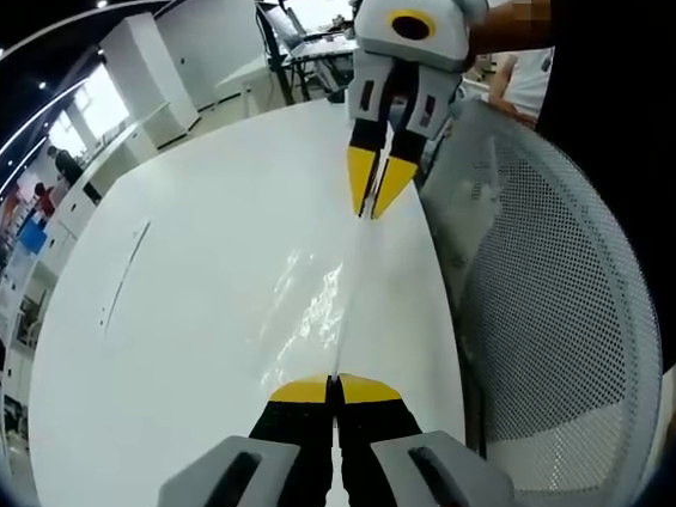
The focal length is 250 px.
the point at (515, 349) camera range:
183 mm
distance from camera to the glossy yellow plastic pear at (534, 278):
Not in this picture
